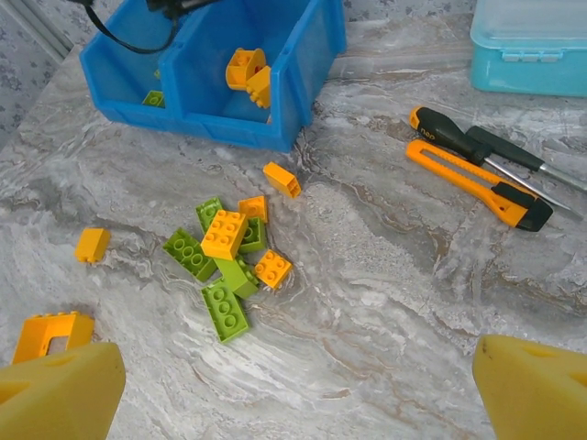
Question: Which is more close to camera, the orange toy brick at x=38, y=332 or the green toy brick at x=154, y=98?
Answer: the orange toy brick

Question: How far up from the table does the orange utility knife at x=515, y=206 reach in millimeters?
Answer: 17 mm

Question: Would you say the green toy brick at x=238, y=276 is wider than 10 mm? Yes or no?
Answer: yes

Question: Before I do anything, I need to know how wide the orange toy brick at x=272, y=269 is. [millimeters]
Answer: 32 mm

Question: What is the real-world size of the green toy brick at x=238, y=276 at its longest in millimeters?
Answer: 43 mm

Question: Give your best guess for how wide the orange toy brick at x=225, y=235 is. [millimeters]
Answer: 34 mm

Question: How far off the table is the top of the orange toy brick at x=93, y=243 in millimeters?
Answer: 16 mm

